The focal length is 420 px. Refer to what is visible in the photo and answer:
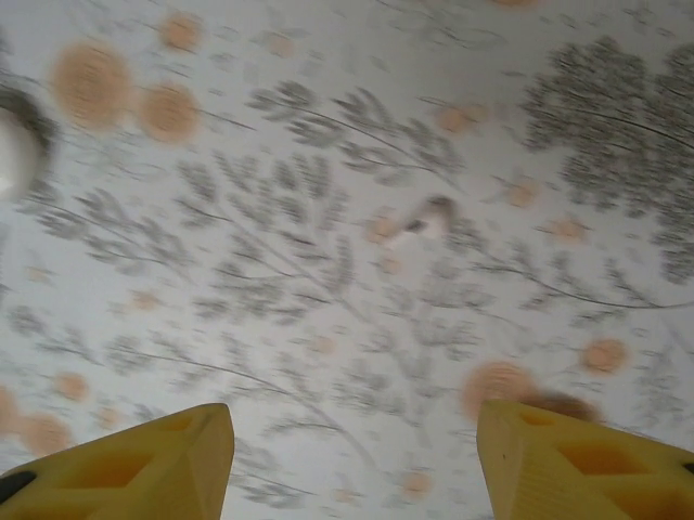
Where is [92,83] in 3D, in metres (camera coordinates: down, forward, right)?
(-0.088, 0.209, -0.129)

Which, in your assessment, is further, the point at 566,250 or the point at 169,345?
the point at 169,345

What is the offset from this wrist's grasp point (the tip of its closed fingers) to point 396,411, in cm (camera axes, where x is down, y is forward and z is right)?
(4.5, 13.1, 2.3)

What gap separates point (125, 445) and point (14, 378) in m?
0.231

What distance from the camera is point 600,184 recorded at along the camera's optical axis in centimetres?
19.8

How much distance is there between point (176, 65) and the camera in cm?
20.5

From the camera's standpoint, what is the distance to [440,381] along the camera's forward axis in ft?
0.722

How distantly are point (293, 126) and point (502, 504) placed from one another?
0.580ft

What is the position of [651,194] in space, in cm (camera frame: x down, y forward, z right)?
(-3.1, 19.7, 14.2)

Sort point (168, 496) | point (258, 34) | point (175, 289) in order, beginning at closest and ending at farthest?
point (168, 496), point (258, 34), point (175, 289)

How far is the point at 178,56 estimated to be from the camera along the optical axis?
20.4 centimetres

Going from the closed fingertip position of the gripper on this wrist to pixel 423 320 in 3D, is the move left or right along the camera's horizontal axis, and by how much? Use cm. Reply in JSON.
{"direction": "right", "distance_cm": 3.6}

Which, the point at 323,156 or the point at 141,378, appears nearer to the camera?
the point at 323,156

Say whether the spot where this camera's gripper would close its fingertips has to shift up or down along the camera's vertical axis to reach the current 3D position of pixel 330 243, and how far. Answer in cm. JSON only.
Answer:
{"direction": "up", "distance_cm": 4.4}

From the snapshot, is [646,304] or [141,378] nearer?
[646,304]

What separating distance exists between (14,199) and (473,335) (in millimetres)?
251

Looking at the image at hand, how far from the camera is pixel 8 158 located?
7.87 inches

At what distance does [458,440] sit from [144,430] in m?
0.187

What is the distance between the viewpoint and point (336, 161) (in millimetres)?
206

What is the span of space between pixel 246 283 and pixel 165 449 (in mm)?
153

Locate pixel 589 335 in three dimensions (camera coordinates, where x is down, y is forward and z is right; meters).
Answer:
(0.038, 0.210, 0.120)

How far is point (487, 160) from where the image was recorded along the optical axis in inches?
7.90

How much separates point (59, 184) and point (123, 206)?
0.036 metres

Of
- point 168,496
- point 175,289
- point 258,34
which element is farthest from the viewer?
point 175,289

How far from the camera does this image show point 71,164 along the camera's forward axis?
8.54 inches

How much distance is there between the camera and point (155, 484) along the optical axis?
6.0cm

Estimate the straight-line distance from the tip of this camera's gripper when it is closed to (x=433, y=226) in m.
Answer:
0.131
